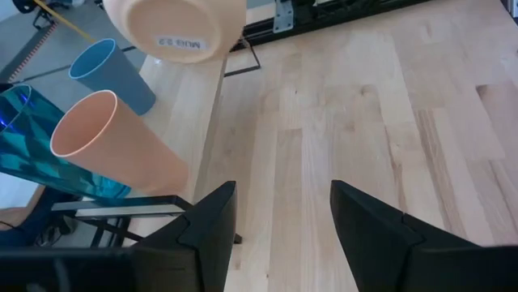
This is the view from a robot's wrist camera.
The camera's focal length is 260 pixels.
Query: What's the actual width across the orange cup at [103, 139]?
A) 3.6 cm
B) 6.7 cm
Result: B)
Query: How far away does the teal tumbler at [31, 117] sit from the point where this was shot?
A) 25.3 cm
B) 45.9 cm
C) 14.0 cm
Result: A)
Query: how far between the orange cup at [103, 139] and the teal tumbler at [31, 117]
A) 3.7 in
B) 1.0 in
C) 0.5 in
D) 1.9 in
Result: A)
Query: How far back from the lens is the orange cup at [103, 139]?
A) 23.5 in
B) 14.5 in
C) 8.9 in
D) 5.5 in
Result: C)
